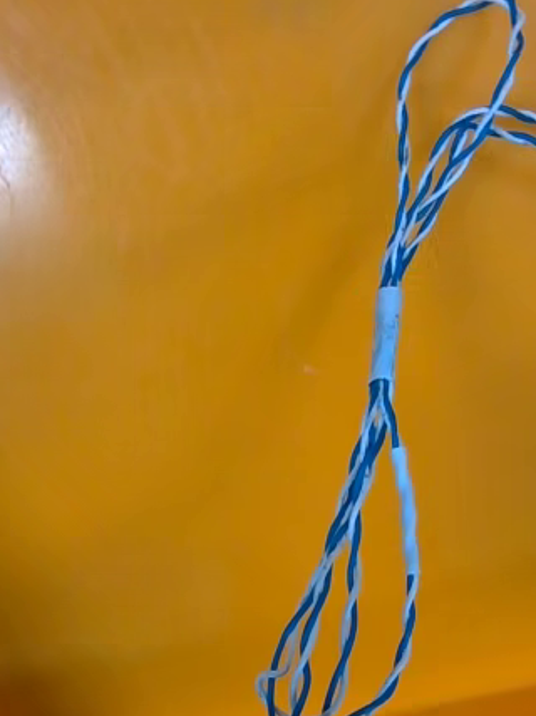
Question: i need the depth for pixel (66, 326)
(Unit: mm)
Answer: About 168 millimeters

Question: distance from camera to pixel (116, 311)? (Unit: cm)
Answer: About 16.6 centimeters

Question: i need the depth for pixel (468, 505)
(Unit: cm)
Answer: About 17.7 centimeters

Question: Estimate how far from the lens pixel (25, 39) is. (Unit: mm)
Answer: About 149 millimeters

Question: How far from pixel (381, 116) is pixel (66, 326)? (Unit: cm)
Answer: About 8.9 centimeters

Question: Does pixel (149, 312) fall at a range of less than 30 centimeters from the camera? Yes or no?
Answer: Yes

